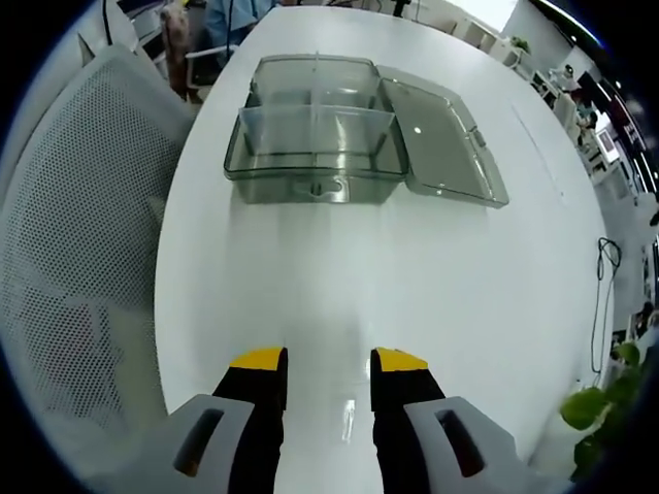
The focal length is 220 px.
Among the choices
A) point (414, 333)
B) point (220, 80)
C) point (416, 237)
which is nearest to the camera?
point (414, 333)

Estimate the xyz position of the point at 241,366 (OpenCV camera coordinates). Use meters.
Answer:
(-0.039, 0.053, 0.081)

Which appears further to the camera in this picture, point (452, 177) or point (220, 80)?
point (220, 80)

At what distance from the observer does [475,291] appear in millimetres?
156

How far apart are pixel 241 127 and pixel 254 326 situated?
14.3 centimetres

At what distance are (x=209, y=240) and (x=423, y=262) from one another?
0.541 feet

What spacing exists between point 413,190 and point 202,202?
162 millimetres

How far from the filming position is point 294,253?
0.151m

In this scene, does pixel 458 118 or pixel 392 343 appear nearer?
pixel 392 343

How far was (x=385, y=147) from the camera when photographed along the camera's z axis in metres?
0.155

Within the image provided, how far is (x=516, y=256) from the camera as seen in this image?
171mm

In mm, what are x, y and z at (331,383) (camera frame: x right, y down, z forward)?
(1, 94, 129)

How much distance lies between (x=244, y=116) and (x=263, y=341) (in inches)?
6.18

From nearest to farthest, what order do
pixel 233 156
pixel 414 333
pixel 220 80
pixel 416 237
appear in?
pixel 233 156 < pixel 414 333 < pixel 416 237 < pixel 220 80

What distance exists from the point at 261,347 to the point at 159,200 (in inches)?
6.52

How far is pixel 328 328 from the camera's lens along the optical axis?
0.459 ft

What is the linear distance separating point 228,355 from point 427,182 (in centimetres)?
19.1

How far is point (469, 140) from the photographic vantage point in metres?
0.175

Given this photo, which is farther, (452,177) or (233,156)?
(452,177)

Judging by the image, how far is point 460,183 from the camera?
154mm

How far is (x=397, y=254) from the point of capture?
6.23 inches

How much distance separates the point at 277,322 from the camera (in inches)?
5.43

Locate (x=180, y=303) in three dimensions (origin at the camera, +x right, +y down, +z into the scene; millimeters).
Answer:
(-112, 42, 133)
